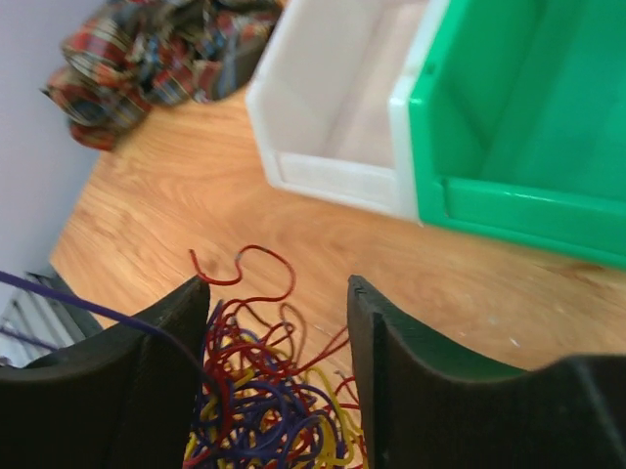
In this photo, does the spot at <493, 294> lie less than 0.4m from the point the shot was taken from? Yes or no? yes
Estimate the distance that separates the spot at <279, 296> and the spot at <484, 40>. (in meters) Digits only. 0.201
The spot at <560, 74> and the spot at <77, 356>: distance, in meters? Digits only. 0.261
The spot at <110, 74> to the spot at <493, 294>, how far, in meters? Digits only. 0.461
